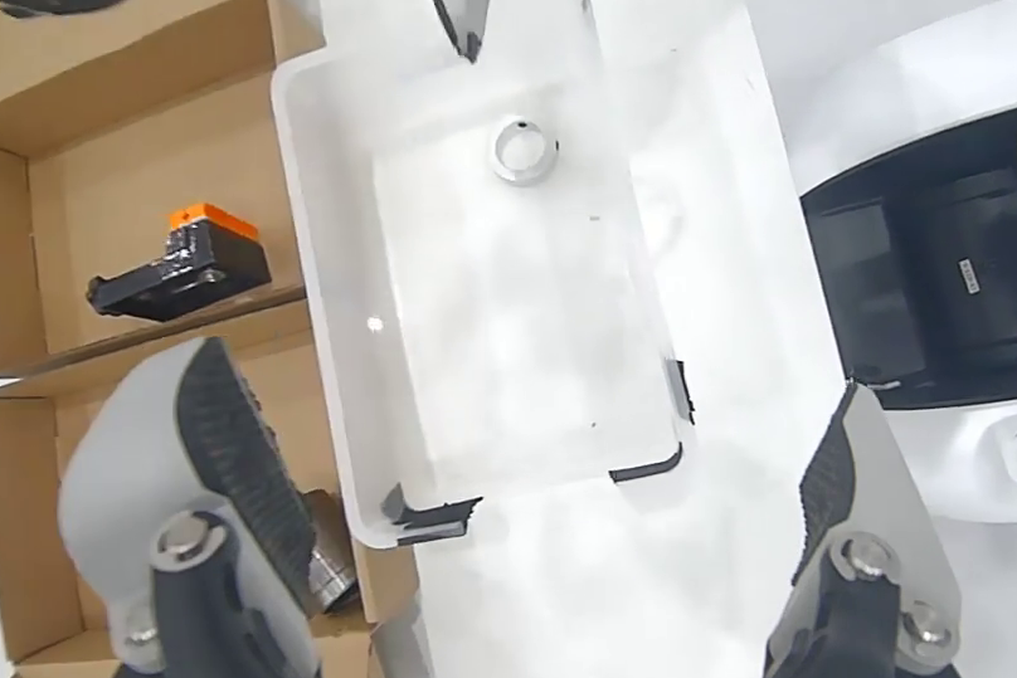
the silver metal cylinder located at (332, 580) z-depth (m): 0.385
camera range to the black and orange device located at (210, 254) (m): 0.403
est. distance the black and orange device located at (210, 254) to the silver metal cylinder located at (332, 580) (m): 0.233
